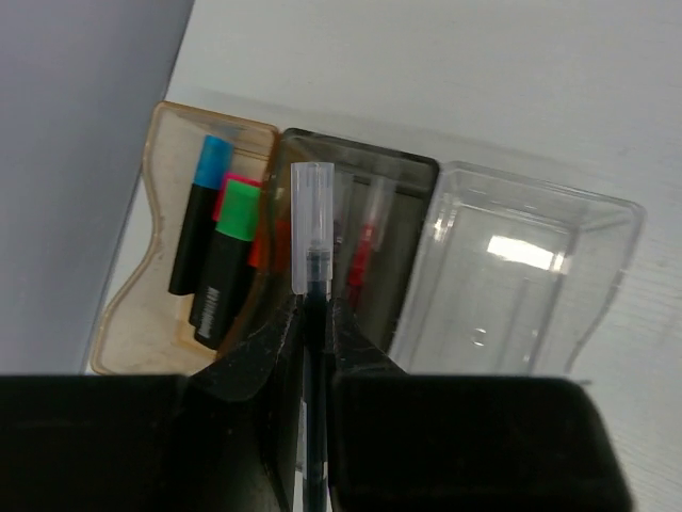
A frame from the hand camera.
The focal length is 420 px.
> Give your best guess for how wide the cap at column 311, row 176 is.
Probably around 15 mm.
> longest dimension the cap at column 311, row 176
Estimated 43 mm.
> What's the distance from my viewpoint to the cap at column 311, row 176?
I'd say 151 mm.
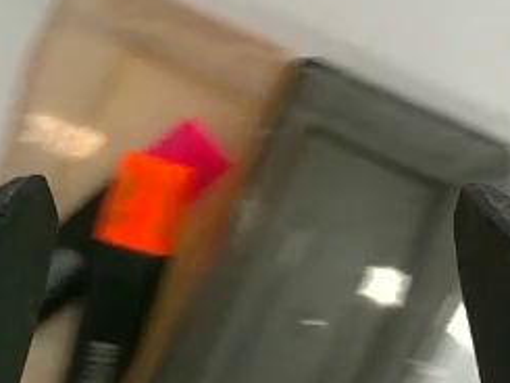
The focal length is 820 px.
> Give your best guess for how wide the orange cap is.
Probably around 28 mm.
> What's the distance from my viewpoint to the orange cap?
I'd say 295 mm.
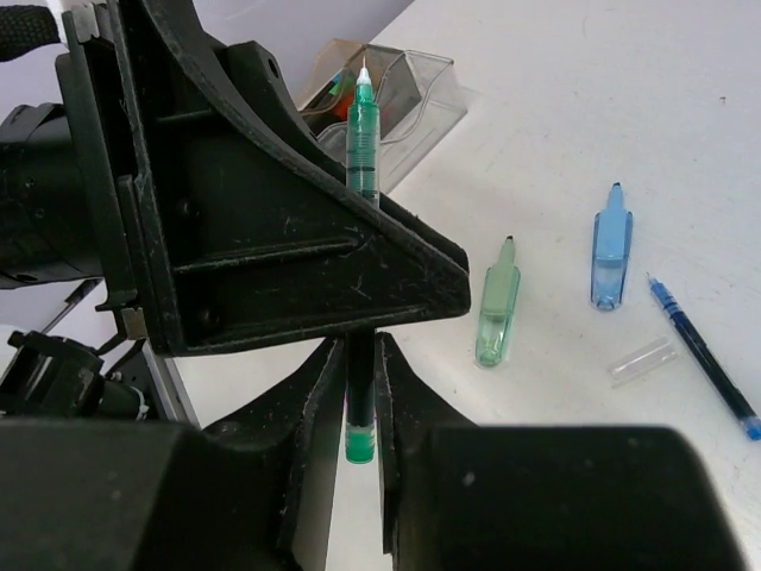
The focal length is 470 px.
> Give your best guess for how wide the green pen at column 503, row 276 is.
Probably around 25 mm.
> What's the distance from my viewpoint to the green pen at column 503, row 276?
I'd say 373 mm.
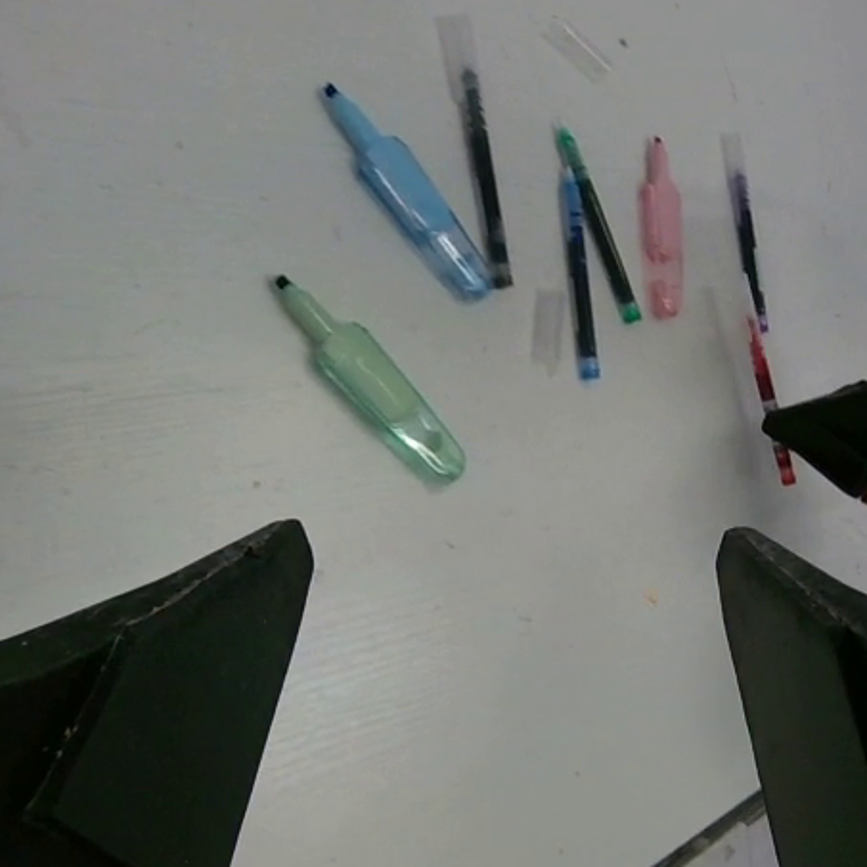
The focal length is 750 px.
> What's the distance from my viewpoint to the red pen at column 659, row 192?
I'd say 459 mm.
